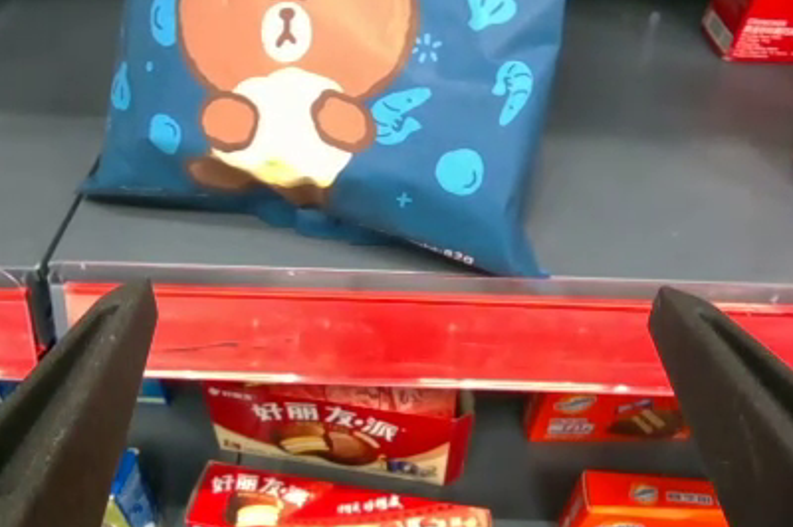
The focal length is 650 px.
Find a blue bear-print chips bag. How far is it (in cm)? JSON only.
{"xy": [332, 88], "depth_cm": 20.9}
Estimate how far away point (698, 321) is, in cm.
10.6
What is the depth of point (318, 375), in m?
0.260
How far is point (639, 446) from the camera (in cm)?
65.4
